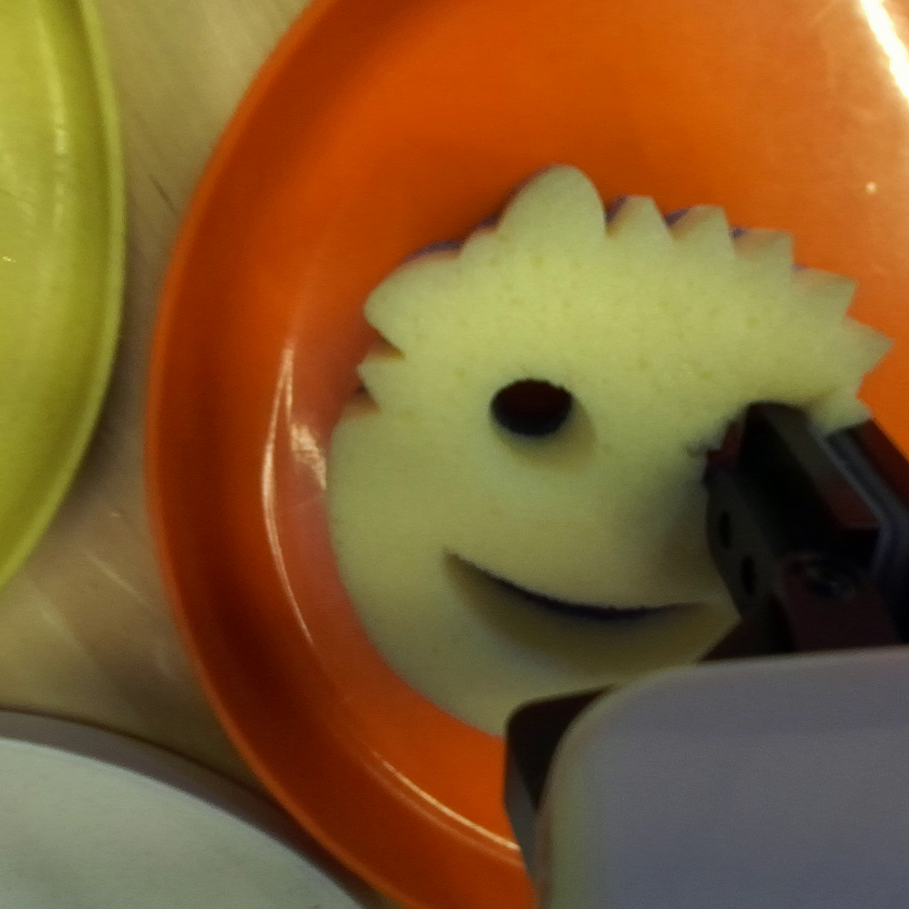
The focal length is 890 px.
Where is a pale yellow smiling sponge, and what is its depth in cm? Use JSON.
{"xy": [665, 320], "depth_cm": 14.1}
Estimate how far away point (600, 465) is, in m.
0.153
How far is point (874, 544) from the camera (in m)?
0.116
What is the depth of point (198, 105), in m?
0.173
